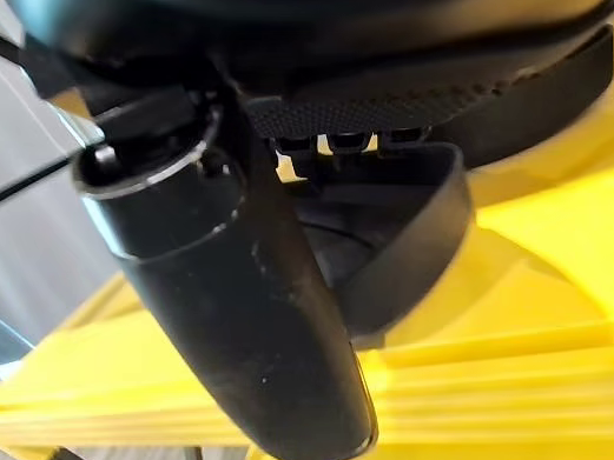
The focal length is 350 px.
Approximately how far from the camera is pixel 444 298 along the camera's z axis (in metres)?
0.142

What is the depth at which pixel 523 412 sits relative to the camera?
11.1 centimetres

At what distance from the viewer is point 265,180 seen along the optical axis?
63mm

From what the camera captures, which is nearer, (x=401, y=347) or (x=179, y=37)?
(x=179, y=37)

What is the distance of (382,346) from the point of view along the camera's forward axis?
0.435 feet

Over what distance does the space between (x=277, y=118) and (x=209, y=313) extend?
0.042 metres

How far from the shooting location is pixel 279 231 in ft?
0.210

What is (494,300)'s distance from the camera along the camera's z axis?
5.14 inches

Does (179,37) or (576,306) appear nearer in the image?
(179,37)

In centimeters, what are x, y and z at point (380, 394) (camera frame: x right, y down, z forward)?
(2.6, 5.8, 12.1)

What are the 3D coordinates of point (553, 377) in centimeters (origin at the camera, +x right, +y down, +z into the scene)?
(7.5, 4.5, 10.5)

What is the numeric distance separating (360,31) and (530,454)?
144 mm

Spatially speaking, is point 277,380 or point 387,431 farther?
point 387,431

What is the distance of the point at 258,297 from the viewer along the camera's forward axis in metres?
0.064

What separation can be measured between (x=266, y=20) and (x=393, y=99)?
0.085 ft

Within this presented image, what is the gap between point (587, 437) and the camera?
107 mm

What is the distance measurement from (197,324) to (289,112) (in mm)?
44

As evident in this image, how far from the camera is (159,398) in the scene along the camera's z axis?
0.173 metres

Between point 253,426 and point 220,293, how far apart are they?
0.108 ft

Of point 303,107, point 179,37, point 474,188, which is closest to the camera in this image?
point 179,37

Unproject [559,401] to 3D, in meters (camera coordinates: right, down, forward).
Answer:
(0.078, 0.053, 0.106)

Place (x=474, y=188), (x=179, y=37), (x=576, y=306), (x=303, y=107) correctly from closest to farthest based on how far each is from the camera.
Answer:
(x=179, y=37) < (x=303, y=107) < (x=576, y=306) < (x=474, y=188)

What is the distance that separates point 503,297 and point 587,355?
0.105ft
